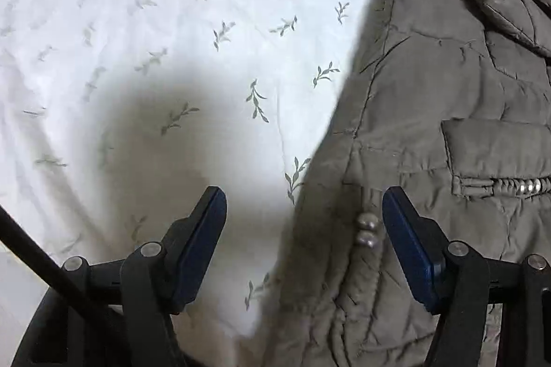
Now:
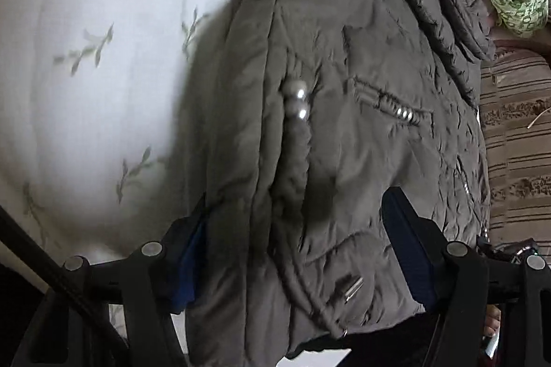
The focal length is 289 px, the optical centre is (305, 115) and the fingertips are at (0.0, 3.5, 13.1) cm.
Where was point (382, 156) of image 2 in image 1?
[488, 244]
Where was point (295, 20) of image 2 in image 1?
[375, 150]
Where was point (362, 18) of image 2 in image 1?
[467, 100]
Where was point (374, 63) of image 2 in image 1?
[480, 151]
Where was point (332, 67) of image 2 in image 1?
[424, 178]
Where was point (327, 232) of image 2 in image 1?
[401, 328]
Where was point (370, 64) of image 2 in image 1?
[476, 154]
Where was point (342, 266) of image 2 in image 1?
[418, 356]
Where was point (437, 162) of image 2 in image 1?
out of view
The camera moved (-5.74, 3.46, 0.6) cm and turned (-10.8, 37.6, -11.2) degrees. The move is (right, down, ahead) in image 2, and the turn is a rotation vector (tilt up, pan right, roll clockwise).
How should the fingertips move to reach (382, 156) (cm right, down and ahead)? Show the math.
Same point in image 1: (488, 244)
Lens distortion: too large to triangulate
Estimated depth ≈ 17.8 cm
Right of the camera ≈ 4.9 cm
Down from the camera ≈ 2.6 cm
From the fingertips = (right, down, depth) - fingertips = (4.9, 2.6, 17.8) - (0.0, 3.5, 13.1) = (4.9, -0.9, 4.7) cm
Between the fingers? no
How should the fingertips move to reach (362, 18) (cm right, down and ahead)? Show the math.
Same point in image 1: (467, 100)
Lens distortion: too large to triangulate
Estimated depth ≈ 19.6 cm
Right of the camera ≈ 4.1 cm
Down from the camera ≈ -6.9 cm
From the fingertips = (right, down, depth) - fingertips = (4.1, -6.9, 19.6) - (0.0, 3.5, 13.1) = (4.1, -10.4, 6.5) cm
Between the fingers? no
